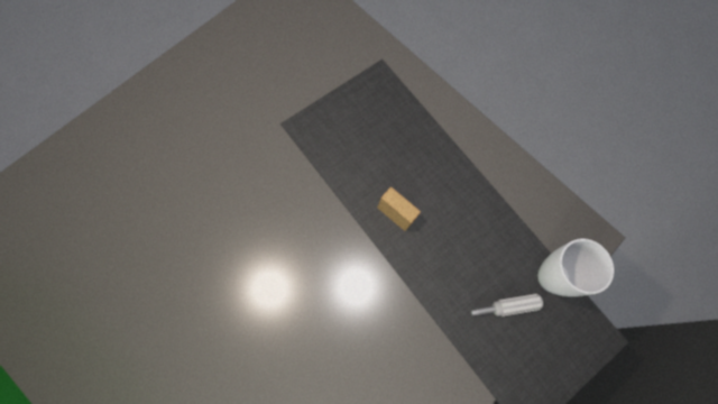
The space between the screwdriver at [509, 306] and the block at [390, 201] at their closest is 0.162 m.
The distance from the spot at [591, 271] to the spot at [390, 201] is 0.327 m.
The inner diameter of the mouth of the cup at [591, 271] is 0.075 m.
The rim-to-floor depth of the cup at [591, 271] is 0.102 m.
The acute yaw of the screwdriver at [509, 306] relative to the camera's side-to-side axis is 10°.
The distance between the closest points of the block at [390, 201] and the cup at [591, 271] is 0.208 m.
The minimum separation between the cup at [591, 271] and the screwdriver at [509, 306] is 0.016 m.
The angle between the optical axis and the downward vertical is 18°.
